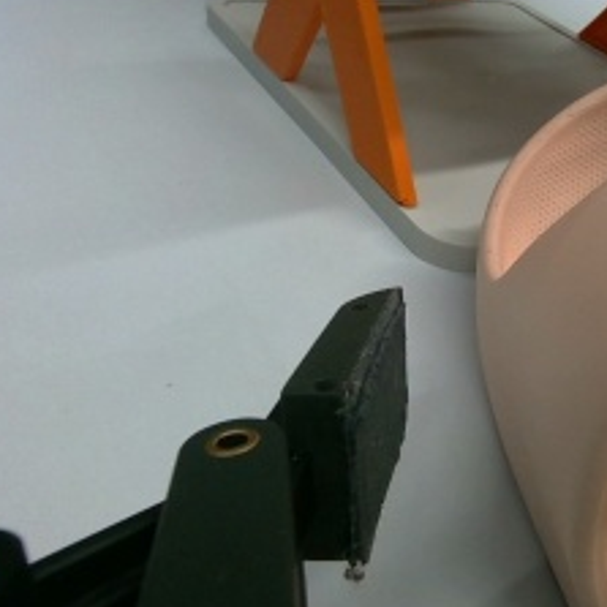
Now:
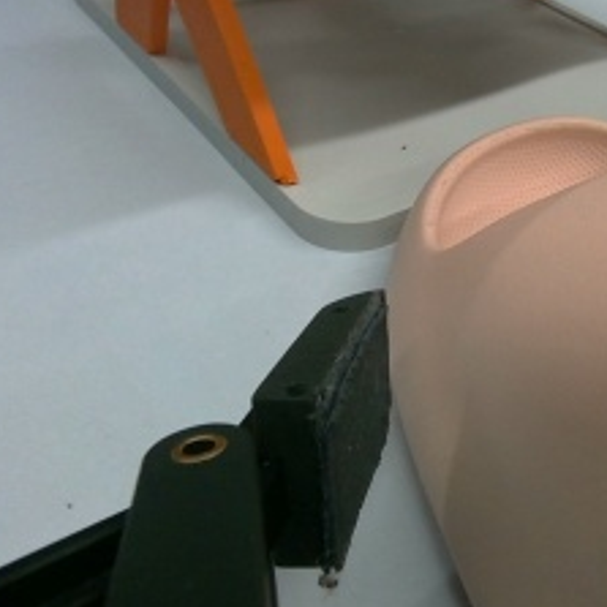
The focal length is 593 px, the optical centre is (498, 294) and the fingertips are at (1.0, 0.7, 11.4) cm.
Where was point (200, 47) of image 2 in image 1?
[341, 75]
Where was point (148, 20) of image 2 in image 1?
[289, 47]
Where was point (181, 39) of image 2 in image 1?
[314, 68]
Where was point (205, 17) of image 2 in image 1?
[354, 47]
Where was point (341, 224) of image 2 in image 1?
[453, 246]
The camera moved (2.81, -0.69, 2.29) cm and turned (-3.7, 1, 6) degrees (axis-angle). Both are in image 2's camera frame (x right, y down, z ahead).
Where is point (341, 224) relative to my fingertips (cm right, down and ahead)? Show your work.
Same point in image 1: (453, 246)
Lens distortion: small
Corrected for the turn = (453, 246) rotated by (3.7, -1, -6) degrees = (435, 213)
Shift in x = 435 - 341 = 94 px
Pixels from centre = 435 - 498 = -63 px
Depth = (focal length · move right - pixels from centre · move ahead) / shift = (593 · 2.81 - (-63) · 2.29) / 94 = (1666.33 - (-144.27)) / 94 = 1810.6 / 94 = 19.3 cm
Right of the camera = (x - centre x) · depth / focal length = (341 - 498) · 19.3 / 593 = -5.1 cm
Down from the camera = (y - centre y) · depth / focal length = (224 - 294) · 19.3 / 593 = -2.3 cm
From the fingertips = (right, down, depth) - fingertips = (-5.1, -2.3, 19.3) - (1.0, 0.7, 11.4) = (-6.1, -3.0, 7.9) cm
Would closing now pinch that exact spot? no
